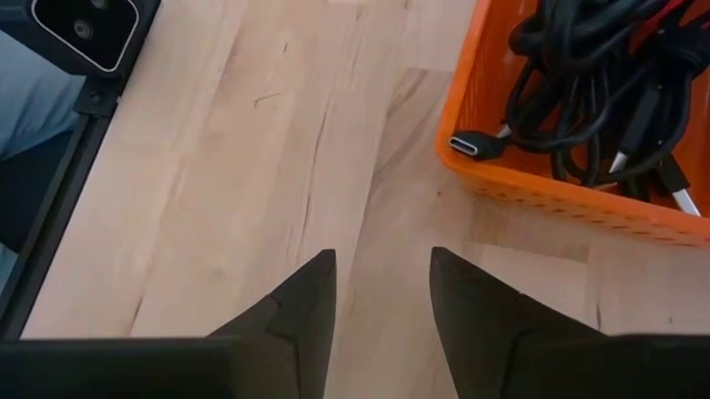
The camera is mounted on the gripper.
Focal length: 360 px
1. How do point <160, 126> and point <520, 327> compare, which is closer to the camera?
Point <520, 327>
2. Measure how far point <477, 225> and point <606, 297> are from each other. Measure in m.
About 0.055 m
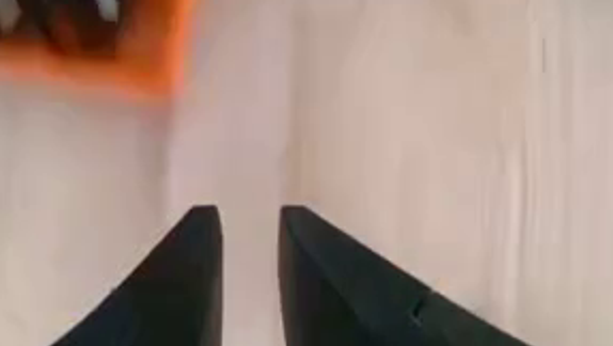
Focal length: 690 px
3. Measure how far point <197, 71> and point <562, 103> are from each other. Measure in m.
About 0.147 m
